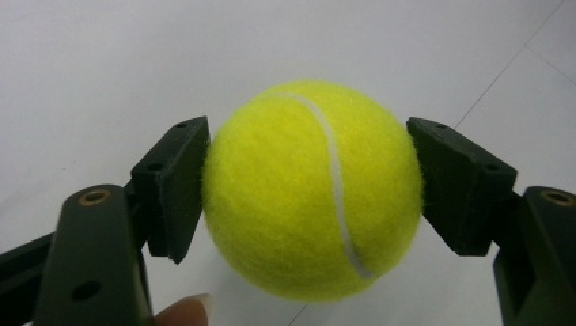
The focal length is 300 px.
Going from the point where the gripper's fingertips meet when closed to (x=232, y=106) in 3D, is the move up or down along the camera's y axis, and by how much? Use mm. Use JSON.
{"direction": "up", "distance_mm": 31}

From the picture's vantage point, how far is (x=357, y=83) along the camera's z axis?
0.197 m

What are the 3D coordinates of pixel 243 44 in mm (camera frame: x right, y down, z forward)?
(-30, -80, 199)

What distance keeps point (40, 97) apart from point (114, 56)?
0.051 meters

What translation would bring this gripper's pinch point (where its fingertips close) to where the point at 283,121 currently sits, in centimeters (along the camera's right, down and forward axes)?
(-0.6, -0.7, -2.2)

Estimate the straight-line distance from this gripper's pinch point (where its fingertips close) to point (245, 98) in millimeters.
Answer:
95

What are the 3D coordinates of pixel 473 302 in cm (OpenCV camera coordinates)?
(10.7, 8.0, 16.9)

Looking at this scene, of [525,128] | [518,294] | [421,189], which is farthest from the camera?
[525,128]

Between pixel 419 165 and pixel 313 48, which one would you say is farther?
pixel 313 48

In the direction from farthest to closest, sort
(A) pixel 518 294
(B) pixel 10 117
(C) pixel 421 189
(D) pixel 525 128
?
(D) pixel 525 128, (B) pixel 10 117, (C) pixel 421 189, (A) pixel 518 294

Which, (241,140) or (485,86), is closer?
(241,140)

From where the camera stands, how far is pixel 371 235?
79 millimetres

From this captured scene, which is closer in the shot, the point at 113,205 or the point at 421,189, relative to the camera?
the point at 113,205

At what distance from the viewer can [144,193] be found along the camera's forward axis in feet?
0.249

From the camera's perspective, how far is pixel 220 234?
0.289 feet

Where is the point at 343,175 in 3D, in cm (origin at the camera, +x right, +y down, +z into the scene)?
(1.4, 0.3, 7.7)

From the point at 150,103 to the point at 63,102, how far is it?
2.10 inches

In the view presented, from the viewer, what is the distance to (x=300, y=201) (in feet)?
0.250

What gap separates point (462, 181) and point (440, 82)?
14.7 cm

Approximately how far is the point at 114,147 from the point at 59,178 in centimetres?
3.5

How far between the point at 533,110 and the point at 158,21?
0.265 metres

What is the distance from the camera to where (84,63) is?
0.620 ft

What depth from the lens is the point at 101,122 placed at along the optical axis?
0.180 metres

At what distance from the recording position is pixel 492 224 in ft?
0.261

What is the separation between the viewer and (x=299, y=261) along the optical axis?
0.078 meters

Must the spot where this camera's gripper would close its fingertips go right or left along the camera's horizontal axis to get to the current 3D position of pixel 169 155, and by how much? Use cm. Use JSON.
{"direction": "left", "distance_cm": 3.8}

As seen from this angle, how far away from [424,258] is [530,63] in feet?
0.540
